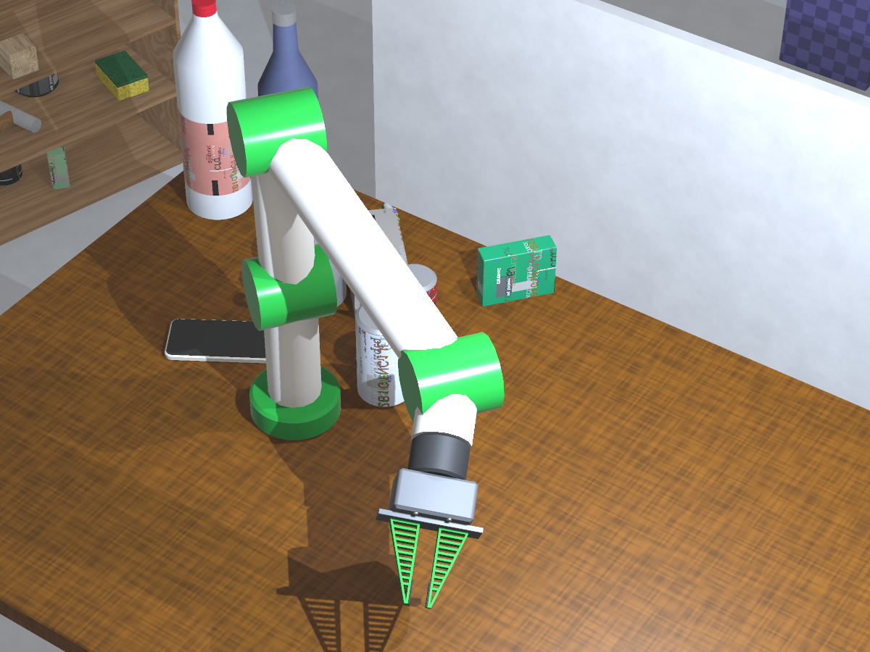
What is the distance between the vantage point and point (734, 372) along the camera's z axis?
2.538 metres

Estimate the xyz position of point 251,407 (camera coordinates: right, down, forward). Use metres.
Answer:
(-0.214, 0.095, 2.454)

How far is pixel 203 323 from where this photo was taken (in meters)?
2.588

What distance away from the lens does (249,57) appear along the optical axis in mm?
4209

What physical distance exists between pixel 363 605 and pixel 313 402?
289 mm

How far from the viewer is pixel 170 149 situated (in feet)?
13.014

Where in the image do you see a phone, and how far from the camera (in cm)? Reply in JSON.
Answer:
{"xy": [215, 341], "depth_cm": 256.3}

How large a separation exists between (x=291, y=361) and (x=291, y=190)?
26.4 centimetres

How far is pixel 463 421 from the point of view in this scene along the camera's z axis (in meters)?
2.121

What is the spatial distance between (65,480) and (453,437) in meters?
0.530

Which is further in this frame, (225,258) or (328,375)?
(225,258)

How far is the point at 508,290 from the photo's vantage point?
2619mm

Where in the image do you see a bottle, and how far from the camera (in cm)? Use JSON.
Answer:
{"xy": [205, 114], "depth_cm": 264.0}

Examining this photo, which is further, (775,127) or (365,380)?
(775,127)

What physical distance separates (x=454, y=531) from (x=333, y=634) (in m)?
0.219

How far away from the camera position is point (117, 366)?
8.338ft

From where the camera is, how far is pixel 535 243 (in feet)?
8.536

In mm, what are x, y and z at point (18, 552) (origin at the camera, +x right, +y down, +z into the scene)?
(-459, 250, 2315)
